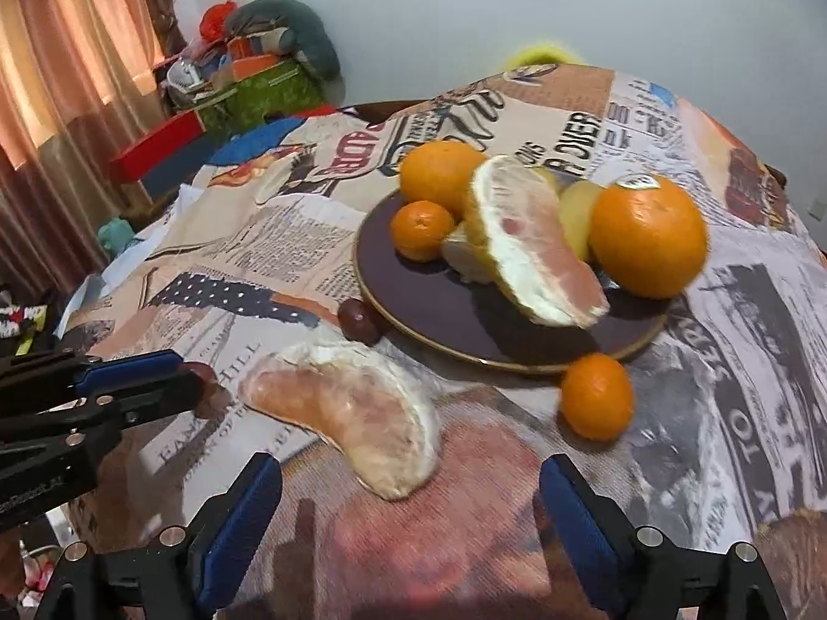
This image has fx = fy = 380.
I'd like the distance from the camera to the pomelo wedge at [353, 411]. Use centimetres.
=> around 15.3 centimetres
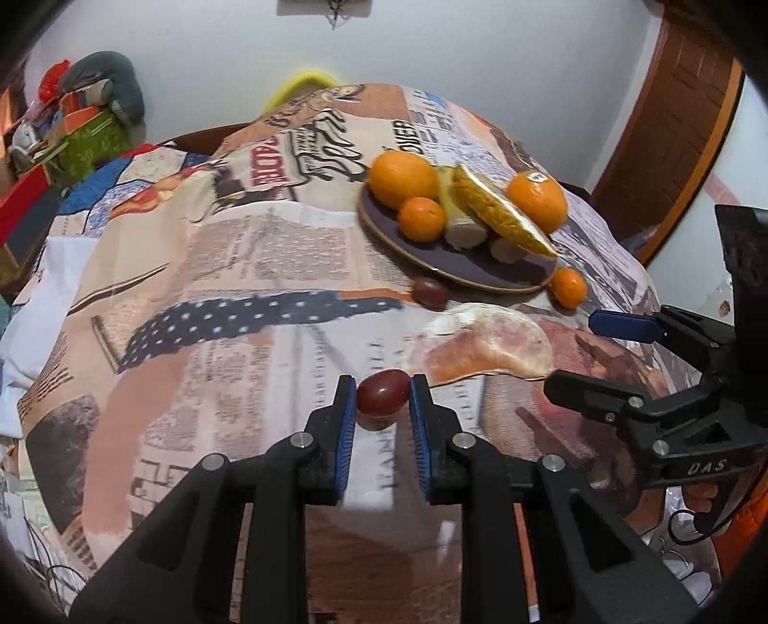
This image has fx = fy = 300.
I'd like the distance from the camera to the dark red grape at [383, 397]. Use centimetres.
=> around 11.7 centimetres
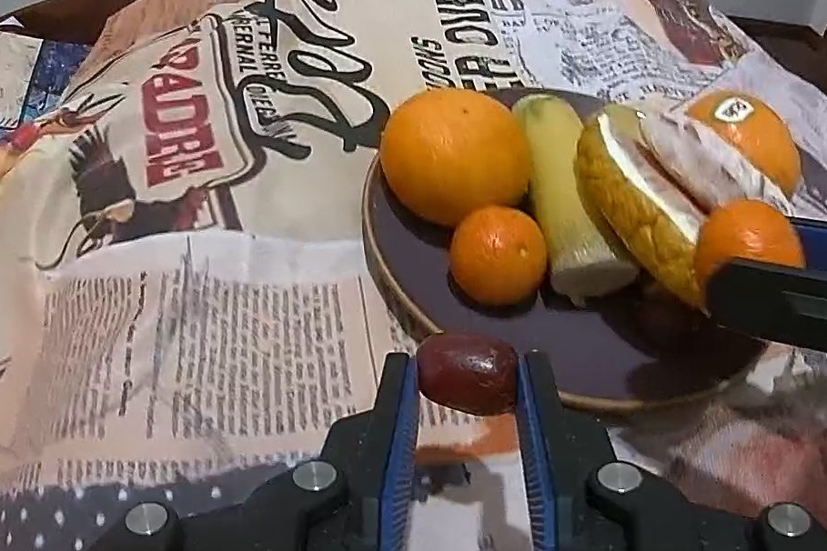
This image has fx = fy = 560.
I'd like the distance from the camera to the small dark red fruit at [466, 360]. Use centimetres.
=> around 11.8 centimetres
